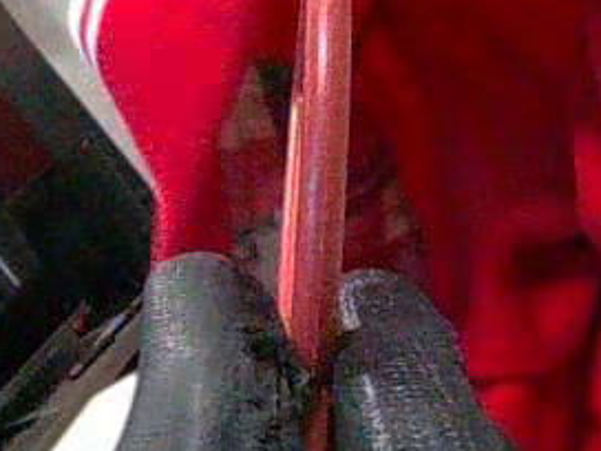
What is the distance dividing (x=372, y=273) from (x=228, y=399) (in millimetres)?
30

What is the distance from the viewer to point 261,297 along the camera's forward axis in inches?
3.31

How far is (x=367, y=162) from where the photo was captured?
0.727 ft

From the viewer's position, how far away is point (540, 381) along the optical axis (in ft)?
0.791

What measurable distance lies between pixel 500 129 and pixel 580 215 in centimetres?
2.7

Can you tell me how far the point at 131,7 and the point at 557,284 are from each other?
129mm

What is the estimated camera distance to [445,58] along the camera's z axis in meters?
0.213

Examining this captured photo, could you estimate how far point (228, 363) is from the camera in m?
0.071

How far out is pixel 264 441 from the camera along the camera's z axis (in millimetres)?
65

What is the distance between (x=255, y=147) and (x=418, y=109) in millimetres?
50

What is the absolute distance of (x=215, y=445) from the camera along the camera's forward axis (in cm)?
6.3

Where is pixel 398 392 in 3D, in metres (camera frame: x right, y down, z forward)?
(0.008, 0.013, 0.073)

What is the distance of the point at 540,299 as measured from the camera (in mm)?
237

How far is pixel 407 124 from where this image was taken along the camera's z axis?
22.1 centimetres

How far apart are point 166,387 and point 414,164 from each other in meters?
0.163

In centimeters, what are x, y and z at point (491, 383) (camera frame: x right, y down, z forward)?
(5.0, 4.2, 24.3)

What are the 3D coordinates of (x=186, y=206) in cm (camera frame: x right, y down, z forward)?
(-2.4, -0.4, 18.8)

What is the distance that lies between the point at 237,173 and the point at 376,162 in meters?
0.046
